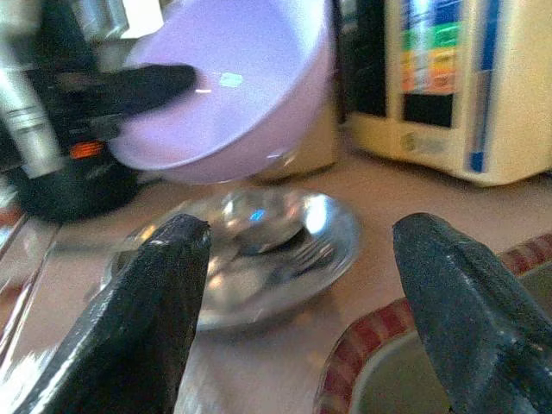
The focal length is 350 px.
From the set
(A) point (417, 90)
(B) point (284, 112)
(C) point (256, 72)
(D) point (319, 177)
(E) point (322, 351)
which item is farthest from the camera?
(D) point (319, 177)

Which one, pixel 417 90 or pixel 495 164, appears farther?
pixel 417 90

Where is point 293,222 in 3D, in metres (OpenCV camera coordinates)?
(0.016, 0.017, 0.295)

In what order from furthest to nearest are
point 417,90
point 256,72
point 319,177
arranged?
point 319,177, point 417,90, point 256,72

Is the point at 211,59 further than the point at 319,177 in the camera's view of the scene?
No

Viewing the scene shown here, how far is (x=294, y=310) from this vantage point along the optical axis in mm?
220

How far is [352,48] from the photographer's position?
40.9cm

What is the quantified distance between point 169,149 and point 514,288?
21.0 cm

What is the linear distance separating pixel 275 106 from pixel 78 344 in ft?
0.42

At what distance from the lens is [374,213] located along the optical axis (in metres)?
0.32

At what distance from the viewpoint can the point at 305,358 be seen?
0.19 m

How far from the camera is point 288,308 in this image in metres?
0.22

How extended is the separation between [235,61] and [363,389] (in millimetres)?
228

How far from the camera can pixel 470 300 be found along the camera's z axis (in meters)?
0.06

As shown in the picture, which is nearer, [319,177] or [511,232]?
[511,232]

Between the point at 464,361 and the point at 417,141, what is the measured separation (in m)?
0.32

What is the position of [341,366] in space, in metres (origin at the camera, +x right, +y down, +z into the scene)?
(0.035, 0.086, 0.181)

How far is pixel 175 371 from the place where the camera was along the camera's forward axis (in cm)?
7.1

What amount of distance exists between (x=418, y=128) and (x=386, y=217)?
0.346ft

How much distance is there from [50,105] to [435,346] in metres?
0.20

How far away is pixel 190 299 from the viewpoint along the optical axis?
0.267ft

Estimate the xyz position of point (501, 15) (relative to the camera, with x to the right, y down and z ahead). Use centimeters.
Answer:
(16.8, -14.0, 25.6)

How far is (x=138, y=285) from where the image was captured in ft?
0.21
